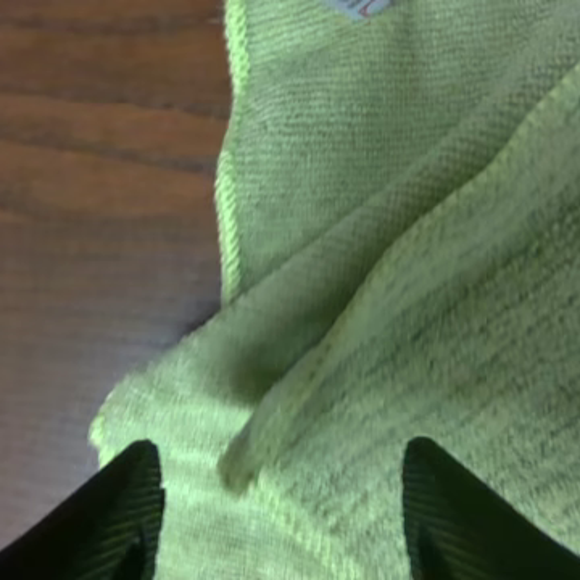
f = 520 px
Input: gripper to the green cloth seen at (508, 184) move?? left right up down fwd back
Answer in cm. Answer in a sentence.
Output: You'd move 5.0 centimetres right, 4.5 centimetres up and 4.0 centimetres forward.
